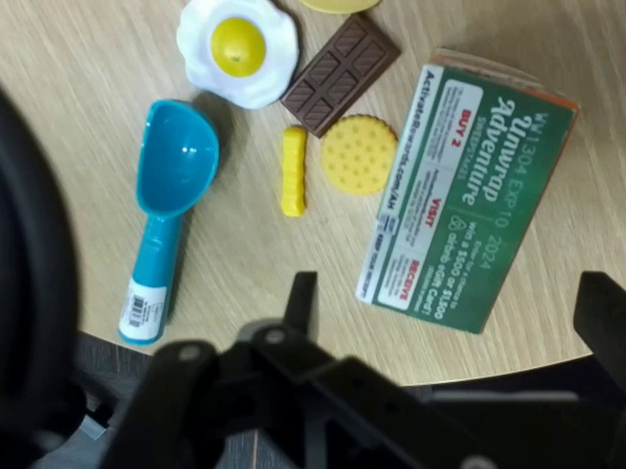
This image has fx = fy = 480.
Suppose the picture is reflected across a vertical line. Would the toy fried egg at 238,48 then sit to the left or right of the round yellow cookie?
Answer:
right
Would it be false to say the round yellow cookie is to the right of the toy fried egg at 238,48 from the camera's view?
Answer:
no
